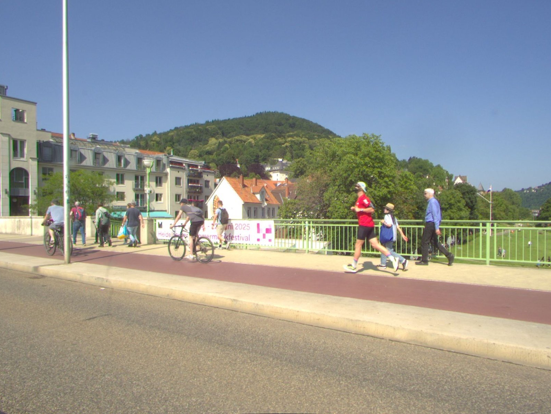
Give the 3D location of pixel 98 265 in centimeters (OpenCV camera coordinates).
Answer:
(-466, 147, 893)

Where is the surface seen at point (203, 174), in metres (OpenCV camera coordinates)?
(-13.39, -5.75, 62.90)

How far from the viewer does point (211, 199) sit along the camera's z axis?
180ft

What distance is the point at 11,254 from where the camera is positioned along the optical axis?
1137 cm

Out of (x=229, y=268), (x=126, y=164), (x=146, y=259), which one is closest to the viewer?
(x=229, y=268)

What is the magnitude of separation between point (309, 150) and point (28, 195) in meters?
36.2

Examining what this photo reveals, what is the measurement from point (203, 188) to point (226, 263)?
5548cm

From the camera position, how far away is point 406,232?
7.83 m

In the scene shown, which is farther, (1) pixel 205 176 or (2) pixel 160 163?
(1) pixel 205 176

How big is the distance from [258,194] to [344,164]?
90.8 ft

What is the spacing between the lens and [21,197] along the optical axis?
44956mm

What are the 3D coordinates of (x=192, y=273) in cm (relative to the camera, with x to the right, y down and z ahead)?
(-186, 144, 762)

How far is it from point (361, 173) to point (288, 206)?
8604mm

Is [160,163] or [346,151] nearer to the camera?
[346,151]

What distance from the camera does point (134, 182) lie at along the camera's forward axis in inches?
2081

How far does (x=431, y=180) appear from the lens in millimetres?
59268

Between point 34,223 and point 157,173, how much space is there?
36.4m

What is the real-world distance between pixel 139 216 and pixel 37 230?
34.8 ft

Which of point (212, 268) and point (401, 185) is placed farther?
point (401, 185)

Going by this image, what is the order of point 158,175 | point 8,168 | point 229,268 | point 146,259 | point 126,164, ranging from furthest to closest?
point 158,175, point 126,164, point 8,168, point 146,259, point 229,268

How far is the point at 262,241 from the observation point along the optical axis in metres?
11.6

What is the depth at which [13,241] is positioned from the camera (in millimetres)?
15821

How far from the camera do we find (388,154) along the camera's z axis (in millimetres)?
32938
